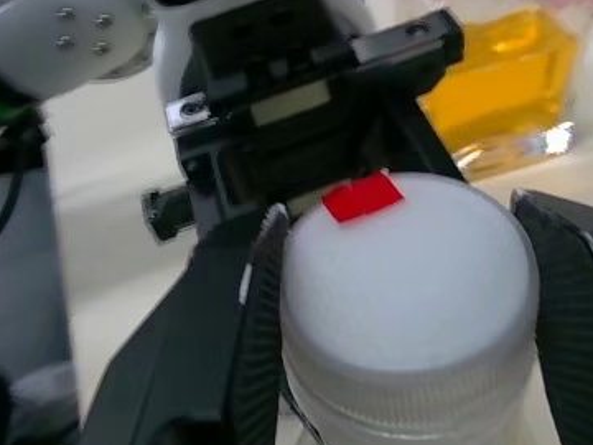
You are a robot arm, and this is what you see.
1. Let me know the depth of the spot at pixel (46,56).
A: 22.3 centimetres
B: 13.8 centimetres
A
2. What's the distance from my viewpoint to the spot at pixel (338,259)?
A: 13.1 centimetres
B: 19.1 centimetres
C: 9.0 centimetres
C
3. how far apart the spot at pixel (310,126) and the spot at pixel (498,269)
A: 8.2 centimetres
B: 4.4 centimetres
A
4. how far is it the spot at pixel (364,223) to the spot at pixel (178,224)
A: 1.2 centimetres
B: 2.2 centimetres
C: 8.0 centimetres
D: 4.2 centimetres
C
5. Roughly how far is the spot at pixel (46,56) from the spot at pixel (186,91) in the actual scene?
A: 17.6 centimetres
B: 8.8 centimetres
B
